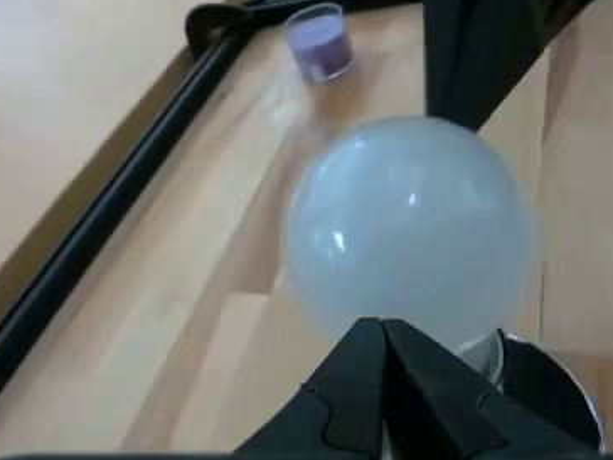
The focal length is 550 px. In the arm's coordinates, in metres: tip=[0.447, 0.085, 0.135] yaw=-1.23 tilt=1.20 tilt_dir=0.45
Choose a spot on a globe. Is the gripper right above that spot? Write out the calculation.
Globe: pixel (411, 224)
Where the gripper would land: below the image
Error right in the image ≈ 0.010 m
Error up in the image ≈ 0.024 m
Image right, in the arm's axes = (cos(yaw), sin(yaw)) = (cos(-1.23), sin(-1.23)) = (0.334, -0.942)
Image up, in the arm's axes = (-sin(yaw), cos(yaw)) = (0.942, 0.334)
Move = error right × image right + error up × image up = 0.010 × (0.334, -0.942) + 0.024 × (0.942, 0.334) = (0.026, -0.001) m
Goal = tip + move = (0.447, 0.085) + (0.026, -0.001) = (0.473, 0.084) m
Distance to move = √(0.026² + (-0.001)²) = 0.026 m
Lined up (within 0.02 m)? 0.026 ≥ 0.02, so no
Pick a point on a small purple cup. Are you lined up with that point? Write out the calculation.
Small purple cup: pixel (315, 42)
Where the gripper would land: below the image
Error right in the image ≈ -0.045 m
Error up in the image ≈ 0.360 m
Image right, in the arm's axes = (cos(yaw), sin(yaw)) = (cos(-1.23), sin(-1.23)) = (0.334, -0.942)
Image up, in the arm's axes = (-sin(yaw), cos(yaw)) = (0.942, 0.334)
Move = error right × image right + error up × image up = -0.045 × (0.334, -0.942) + 0.360 × (0.942, 0.334) = (0.324, 0.163) m
Goal = tip + move = (0.447, 0.085) + (0.324, 0.163) = (0.771, 0.248) m
Distance to move = √(0.324² + 0.163²) = 0.363 m
Lined up (within 0.02 m)? 0.363 ≥ 0.02, so no
